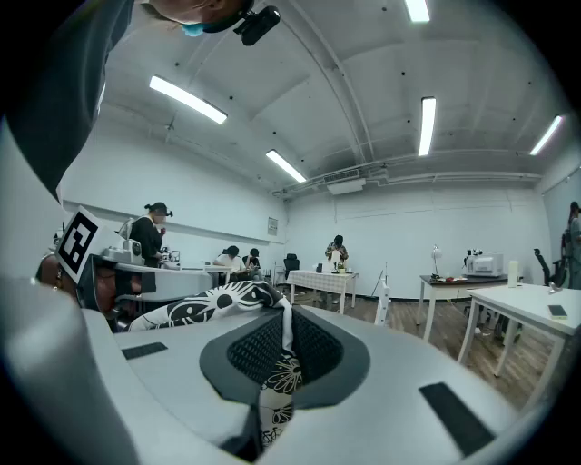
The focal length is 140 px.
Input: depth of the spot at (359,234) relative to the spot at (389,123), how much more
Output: Around 143 centimeters deeper.
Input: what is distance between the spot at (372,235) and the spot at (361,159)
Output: It's about 194 centimeters.
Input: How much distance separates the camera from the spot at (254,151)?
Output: Its depth is about 286 centimeters.
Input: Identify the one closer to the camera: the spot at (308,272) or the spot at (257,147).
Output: the spot at (308,272)
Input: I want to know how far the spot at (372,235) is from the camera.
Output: That's 315 centimeters.
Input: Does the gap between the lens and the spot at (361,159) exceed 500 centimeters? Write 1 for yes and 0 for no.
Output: 0
